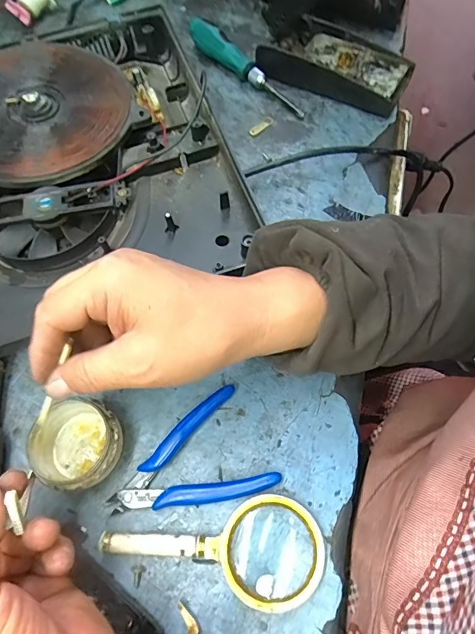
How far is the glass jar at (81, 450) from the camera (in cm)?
31.4
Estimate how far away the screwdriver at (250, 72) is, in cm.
47.8
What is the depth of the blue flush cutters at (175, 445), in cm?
31.7
